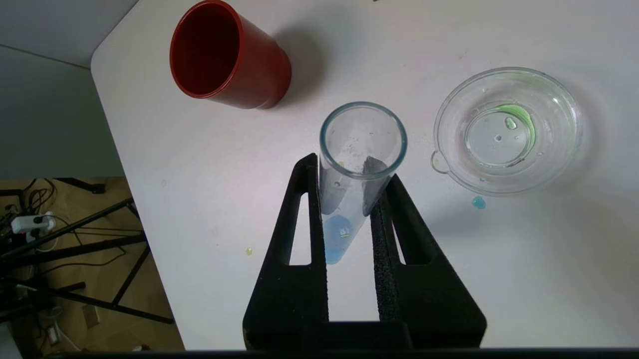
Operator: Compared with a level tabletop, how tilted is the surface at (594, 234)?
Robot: 0°
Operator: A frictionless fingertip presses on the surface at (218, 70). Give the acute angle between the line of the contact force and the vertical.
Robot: 81°
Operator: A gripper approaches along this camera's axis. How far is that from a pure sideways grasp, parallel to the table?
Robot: 65°
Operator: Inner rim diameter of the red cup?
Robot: 7.7 cm
